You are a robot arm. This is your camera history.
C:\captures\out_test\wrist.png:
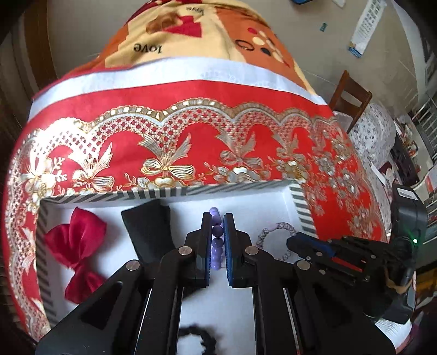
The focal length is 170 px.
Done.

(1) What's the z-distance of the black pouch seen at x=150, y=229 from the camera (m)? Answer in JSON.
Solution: {"estimate_m": 0.146}
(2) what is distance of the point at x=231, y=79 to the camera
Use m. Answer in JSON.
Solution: {"estimate_m": 0.255}
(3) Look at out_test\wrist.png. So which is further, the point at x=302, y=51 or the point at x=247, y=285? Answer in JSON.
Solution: {"estimate": "point at x=302, y=51"}
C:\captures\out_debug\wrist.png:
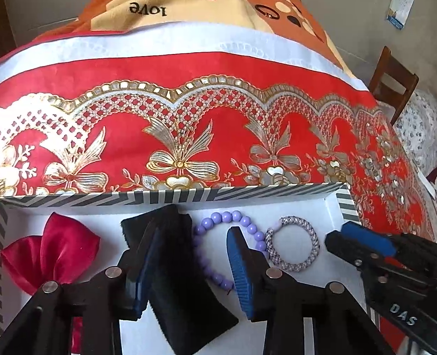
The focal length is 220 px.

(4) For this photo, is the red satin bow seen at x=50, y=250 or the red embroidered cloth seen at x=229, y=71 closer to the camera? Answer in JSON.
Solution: {"estimate": "red satin bow"}
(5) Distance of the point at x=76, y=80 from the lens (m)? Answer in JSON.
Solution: {"estimate_m": 0.180}
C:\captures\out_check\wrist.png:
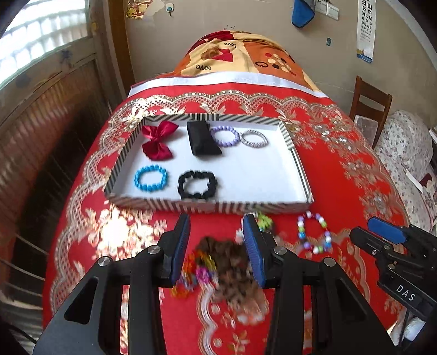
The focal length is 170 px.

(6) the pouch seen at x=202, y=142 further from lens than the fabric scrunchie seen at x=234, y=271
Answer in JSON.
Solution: {"estimate": true}
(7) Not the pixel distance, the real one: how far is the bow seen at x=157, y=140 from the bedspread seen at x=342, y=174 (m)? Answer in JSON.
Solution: {"estimate_m": 0.417}
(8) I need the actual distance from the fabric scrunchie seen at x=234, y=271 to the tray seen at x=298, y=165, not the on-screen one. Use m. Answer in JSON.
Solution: {"estimate_m": 0.211}
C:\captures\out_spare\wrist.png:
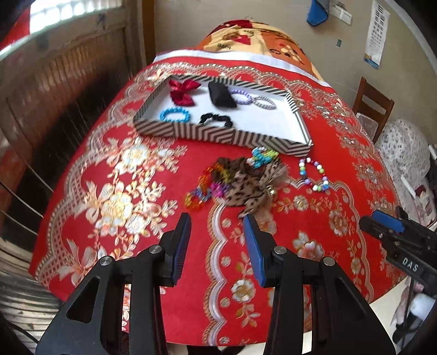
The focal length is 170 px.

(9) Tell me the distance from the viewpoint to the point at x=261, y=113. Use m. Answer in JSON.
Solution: {"estimate_m": 0.367}
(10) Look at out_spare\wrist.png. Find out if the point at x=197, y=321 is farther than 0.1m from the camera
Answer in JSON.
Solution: {"estimate": true}
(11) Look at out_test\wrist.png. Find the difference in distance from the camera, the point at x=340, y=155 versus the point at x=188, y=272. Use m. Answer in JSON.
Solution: {"estimate_m": 0.274}
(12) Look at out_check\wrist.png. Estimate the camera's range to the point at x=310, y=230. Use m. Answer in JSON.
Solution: {"estimate_m": 0.238}
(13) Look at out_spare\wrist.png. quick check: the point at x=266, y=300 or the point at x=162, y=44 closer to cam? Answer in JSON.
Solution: {"estimate": "point at x=266, y=300"}
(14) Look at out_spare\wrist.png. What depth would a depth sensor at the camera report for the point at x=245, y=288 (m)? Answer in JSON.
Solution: {"estimate_m": 0.168}
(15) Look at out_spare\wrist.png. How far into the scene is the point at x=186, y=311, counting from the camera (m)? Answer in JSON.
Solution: {"estimate_m": 0.146}
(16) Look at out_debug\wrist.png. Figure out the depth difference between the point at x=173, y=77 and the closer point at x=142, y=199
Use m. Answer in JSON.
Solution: {"estimate_m": 0.065}
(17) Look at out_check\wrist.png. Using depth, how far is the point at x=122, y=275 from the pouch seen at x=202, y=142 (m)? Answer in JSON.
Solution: {"estimate_m": 0.276}
